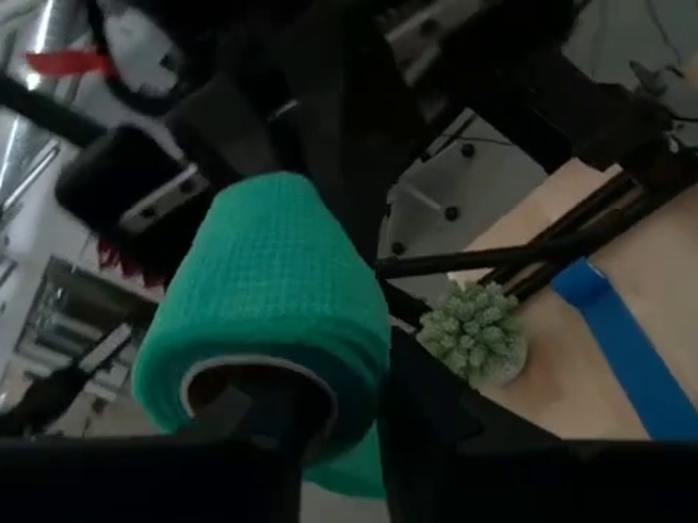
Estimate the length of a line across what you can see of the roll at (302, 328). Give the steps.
True size: about 4.6 cm
Edge pixels: (171, 282), (388, 358)
Apparent size = sqrt((388 - 171)^2 + (358 - 282)^2) = 230 px
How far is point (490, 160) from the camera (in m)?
2.13
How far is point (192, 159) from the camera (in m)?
0.15
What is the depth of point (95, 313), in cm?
501.6
